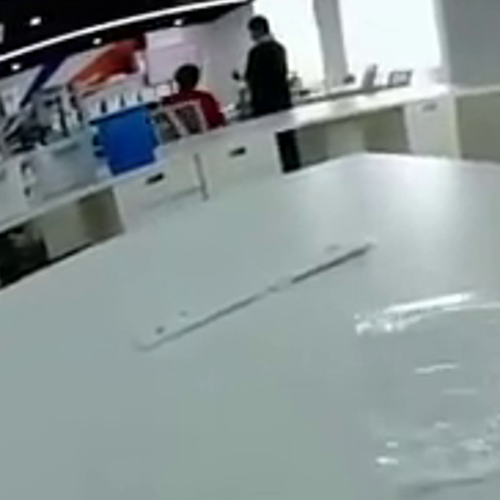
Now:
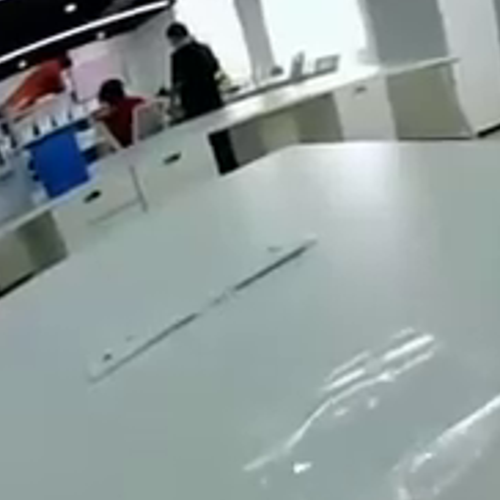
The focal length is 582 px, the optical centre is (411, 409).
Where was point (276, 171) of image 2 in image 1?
[338, 176]
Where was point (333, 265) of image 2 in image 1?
[389, 270]
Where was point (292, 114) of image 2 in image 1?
[360, 122]
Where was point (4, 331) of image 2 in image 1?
[47, 298]
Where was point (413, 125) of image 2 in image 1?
[478, 147]
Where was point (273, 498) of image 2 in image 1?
[305, 485]
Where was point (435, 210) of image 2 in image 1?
[493, 232]
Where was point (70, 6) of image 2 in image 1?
out of view
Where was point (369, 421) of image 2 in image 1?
[408, 424]
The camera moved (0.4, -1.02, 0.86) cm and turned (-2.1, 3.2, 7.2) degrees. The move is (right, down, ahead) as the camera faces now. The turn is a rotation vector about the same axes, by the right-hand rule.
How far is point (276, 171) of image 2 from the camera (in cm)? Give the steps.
Match in image 1: (338, 176)
Lens distortion: too large to triangulate
Depth by eye: about 106.3 cm
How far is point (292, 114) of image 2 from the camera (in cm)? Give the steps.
Match in image 1: (360, 122)
Lens distortion: too large to triangulate
Depth by eye: about 317.5 cm
